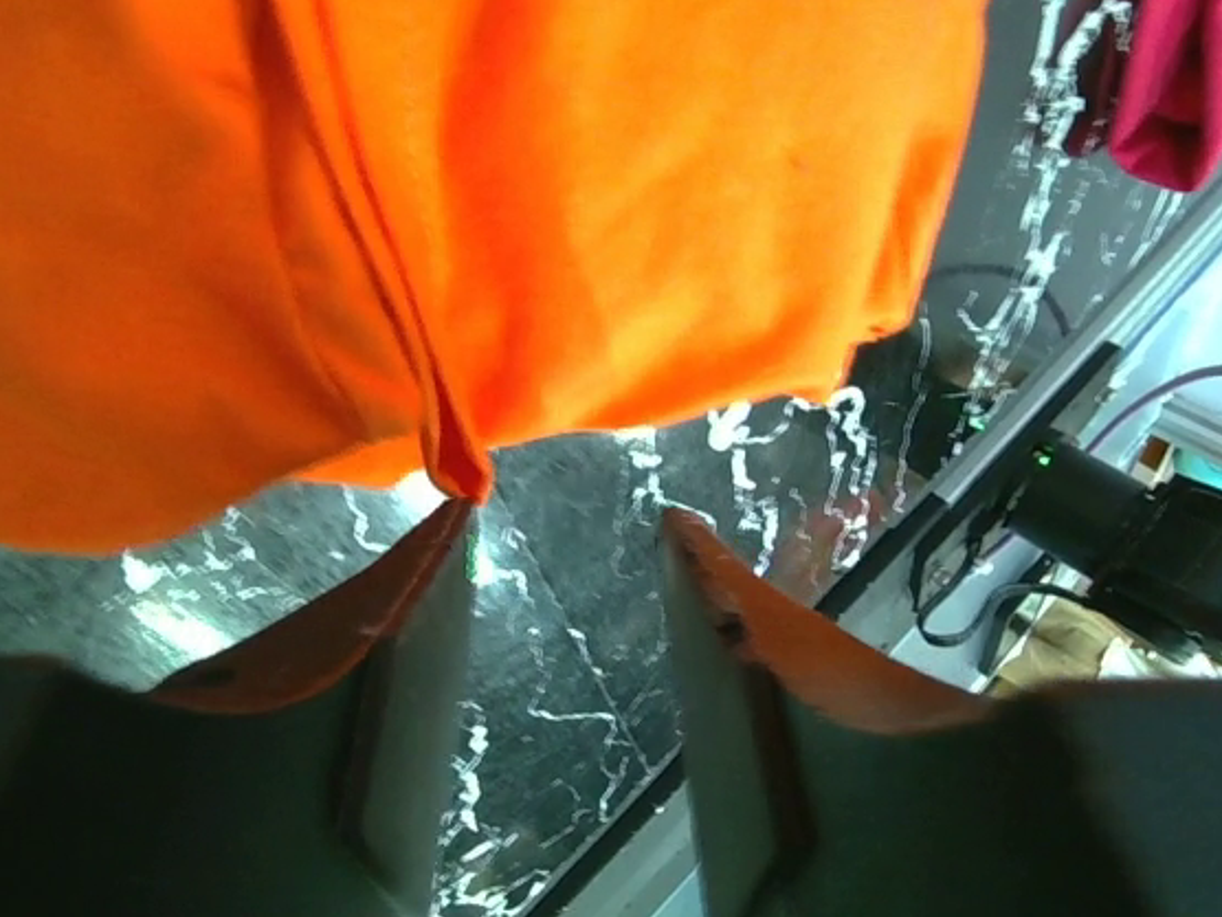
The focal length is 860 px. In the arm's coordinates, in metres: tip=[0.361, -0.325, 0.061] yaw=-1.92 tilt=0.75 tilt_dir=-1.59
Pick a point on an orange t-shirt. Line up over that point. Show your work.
Orange t-shirt: pixel (445, 161)
Spot straight below the gripper: (491, 459)
Error right in the picture ≈ -0.001 m
Error up in the picture ≈ 0.056 m
Picture right, in the arm's axes = (cos(yaw), sin(yaw)) = (cos(-1.92), sin(-1.92)) = (-0.342, -0.940)
Picture up, in the arm's axes = (-sin(yaw), cos(yaw)) = (0.940, -0.342)
Move = error right × picture right + error up × picture up = -0.001 × (-0.342, -0.940) + 0.056 × (0.940, -0.342) = (0.053, -0.018) m
New position = tip + move = (0.361, -0.325) + (0.053, -0.018) = (0.414, -0.343) m
Length of the move = √(0.053² + (-0.018)²) = 0.056 m
Lined up already (within 0.02 m)? 0.056 ≥ 0.02, so no
